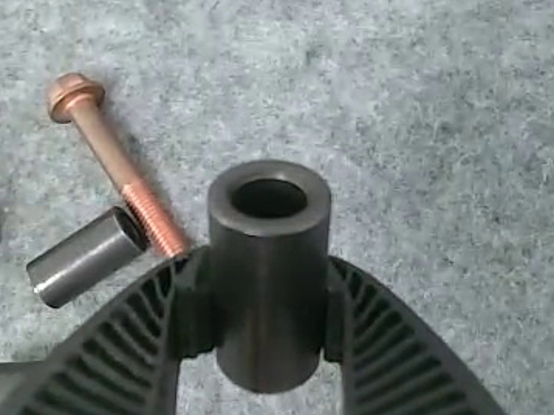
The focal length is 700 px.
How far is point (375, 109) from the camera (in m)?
0.234
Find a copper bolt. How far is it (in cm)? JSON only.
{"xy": [75, 95], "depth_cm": 24.0}
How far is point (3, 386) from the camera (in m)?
0.211
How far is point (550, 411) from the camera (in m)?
0.200
